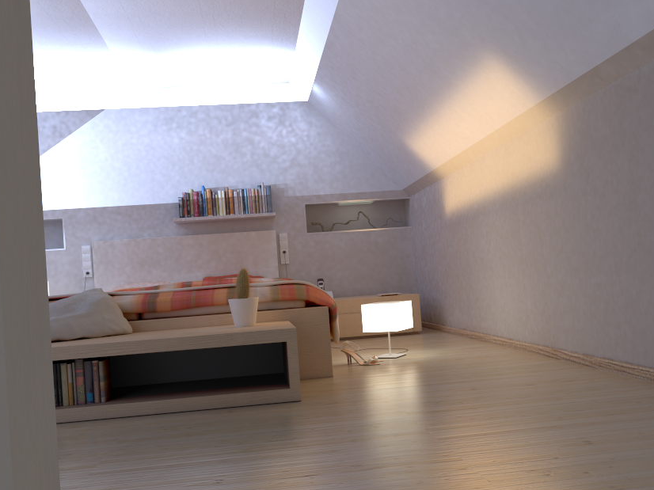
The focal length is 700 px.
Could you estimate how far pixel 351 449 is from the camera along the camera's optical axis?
2.02m

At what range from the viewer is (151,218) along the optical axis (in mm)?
6486

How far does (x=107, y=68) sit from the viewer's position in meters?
5.90

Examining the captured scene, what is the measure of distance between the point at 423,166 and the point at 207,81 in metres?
2.19

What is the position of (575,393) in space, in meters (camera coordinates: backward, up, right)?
(-2.61, -0.56, 0.93)

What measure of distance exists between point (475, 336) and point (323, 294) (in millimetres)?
1680

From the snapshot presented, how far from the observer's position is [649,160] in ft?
8.95

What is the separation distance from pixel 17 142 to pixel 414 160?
4887 millimetres

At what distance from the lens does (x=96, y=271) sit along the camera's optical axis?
631cm

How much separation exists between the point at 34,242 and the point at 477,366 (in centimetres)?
281

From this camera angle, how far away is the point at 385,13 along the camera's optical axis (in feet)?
13.2

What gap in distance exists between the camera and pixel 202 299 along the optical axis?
3.60m

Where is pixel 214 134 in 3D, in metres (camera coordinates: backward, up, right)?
(-6.59, 1.03, -1.04)

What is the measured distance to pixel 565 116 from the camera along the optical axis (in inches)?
134

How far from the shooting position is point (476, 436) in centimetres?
206

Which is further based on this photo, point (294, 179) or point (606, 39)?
point (294, 179)

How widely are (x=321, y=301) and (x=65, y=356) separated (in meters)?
1.33

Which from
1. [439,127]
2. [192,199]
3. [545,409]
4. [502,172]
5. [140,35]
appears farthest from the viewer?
[192,199]

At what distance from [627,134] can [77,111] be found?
508 centimetres

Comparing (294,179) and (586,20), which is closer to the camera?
(586,20)

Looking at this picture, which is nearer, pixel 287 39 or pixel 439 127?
pixel 439 127

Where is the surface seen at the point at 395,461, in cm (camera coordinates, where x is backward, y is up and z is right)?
(-185, -58, 18)

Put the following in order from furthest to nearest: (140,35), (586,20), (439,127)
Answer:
(140,35) > (439,127) > (586,20)
